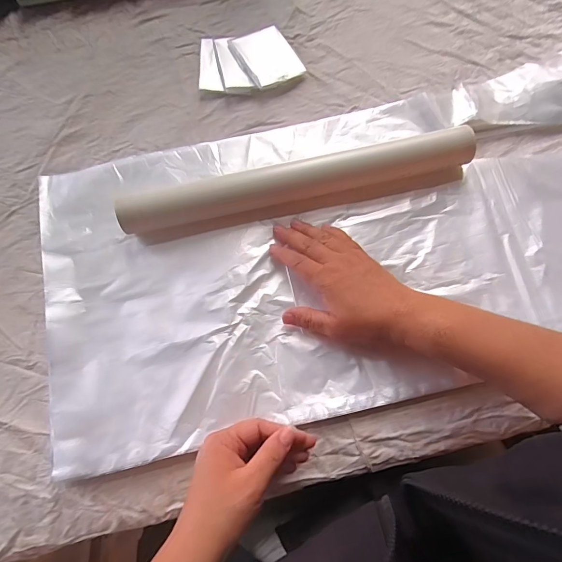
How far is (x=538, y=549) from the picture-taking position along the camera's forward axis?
0.144 meters

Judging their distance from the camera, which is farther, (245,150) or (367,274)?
(245,150)

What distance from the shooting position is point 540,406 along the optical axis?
0.869ft

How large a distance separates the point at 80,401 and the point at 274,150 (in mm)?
318

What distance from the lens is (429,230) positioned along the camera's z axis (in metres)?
0.378

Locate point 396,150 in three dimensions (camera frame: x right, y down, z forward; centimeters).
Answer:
(12.0, -13.6, 38.5)

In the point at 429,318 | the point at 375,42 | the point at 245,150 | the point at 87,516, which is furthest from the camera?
the point at 375,42

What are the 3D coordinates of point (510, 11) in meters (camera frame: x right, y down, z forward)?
(0.296, -0.347, 0.476)

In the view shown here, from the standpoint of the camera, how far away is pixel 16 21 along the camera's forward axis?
19.46 inches

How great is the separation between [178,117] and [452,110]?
1.031ft

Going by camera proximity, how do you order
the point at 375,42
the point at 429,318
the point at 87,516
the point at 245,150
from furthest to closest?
the point at 375,42, the point at 245,150, the point at 87,516, the point at 429,318

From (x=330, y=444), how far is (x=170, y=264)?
0.767 feet

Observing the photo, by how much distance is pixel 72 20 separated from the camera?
496 mm

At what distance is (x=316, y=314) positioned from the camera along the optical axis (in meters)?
0.335

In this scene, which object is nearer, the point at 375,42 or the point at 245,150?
the point at 245,150

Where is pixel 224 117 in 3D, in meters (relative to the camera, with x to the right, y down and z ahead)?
(-0.069, -0.197, 0.446)

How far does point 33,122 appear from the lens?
1.471 ft

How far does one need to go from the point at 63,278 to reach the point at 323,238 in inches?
10.29

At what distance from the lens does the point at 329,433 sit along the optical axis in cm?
33.5

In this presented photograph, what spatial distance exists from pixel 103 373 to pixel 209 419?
112mm

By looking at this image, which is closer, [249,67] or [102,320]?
[102,320]

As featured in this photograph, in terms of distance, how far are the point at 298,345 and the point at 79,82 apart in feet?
1.404

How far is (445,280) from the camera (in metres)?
0.364
